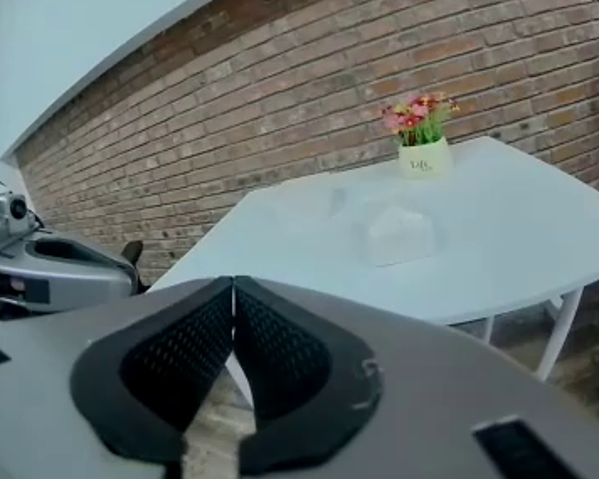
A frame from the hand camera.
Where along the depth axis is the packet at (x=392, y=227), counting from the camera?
36.1 cm.
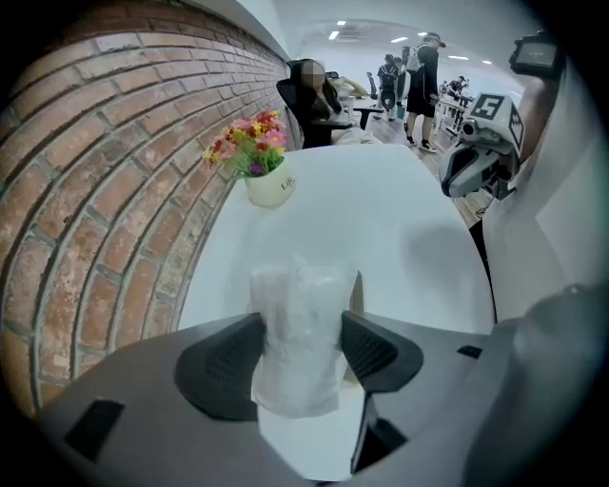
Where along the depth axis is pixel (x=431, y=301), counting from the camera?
16.8 cm.
